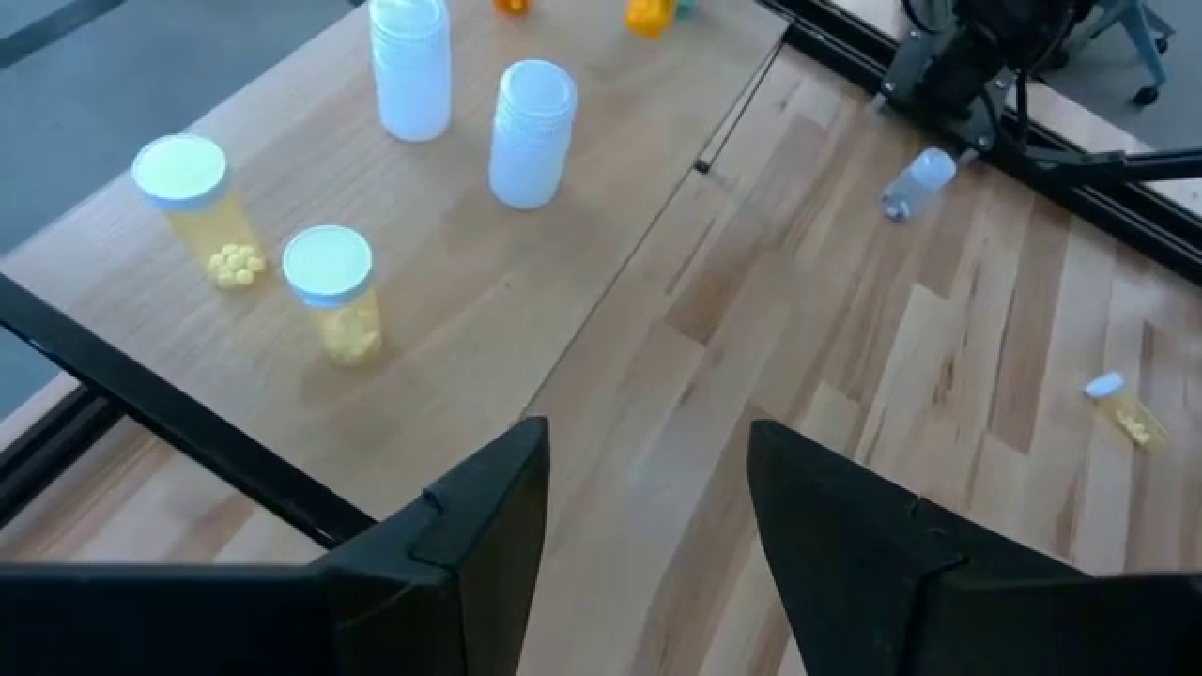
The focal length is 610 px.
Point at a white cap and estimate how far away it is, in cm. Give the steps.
Pixel: (327, 252)
Opposite edges: (282, 266), (370, 266)
Apparent size = 370 - 282 = 88 px
Real size ≈ 2.6 cm
Depth = focal length * real size / apparent size = 610 * 2.6 / 88 = 18.0 cm
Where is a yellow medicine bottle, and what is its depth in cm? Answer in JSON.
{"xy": [181, 168], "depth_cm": 19.3}
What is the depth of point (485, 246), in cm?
27.5
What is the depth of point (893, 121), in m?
0.62
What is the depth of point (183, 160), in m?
0.19
